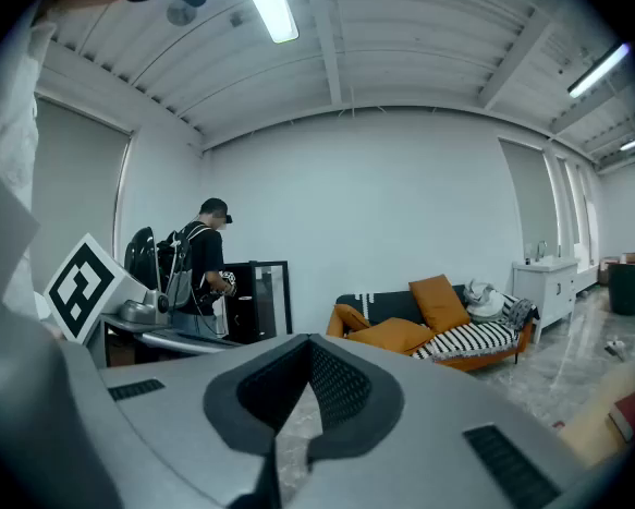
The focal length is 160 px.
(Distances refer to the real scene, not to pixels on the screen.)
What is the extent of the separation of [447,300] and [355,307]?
2.702 ft

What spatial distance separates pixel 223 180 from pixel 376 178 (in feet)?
6.256

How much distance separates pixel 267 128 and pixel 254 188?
2.882 ft

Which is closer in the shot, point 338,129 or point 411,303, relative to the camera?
point 411,303

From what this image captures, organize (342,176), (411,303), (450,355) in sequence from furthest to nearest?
(342,176) → (411,303) → (450,355)

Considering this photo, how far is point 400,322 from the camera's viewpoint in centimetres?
109.9

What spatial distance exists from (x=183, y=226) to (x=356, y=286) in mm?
2160

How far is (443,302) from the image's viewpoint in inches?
46.56

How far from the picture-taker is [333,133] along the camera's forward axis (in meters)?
1.640

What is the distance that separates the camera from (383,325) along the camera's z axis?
3.481ft

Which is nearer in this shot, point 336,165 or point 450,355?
point 450,355

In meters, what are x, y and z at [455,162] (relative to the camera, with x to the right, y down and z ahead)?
(1.536, -1.008, 1.374)

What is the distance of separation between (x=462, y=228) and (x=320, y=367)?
200.1 cm

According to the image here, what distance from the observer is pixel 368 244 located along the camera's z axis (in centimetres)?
157.3

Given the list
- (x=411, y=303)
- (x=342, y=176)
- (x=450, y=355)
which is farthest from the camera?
(x=342, y=176)

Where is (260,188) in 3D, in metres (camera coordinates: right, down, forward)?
(-0.666, -0.786, 1.805)

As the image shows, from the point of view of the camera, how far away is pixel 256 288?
1.415 metres

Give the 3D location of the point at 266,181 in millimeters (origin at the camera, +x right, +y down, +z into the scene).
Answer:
(-599, -860, 1792)

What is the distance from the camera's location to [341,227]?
162.4cm

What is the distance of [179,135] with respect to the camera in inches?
56.69

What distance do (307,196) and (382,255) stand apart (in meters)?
0.979

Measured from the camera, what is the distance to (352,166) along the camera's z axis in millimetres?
1603

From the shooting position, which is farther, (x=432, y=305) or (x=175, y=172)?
(x=175, y=172)
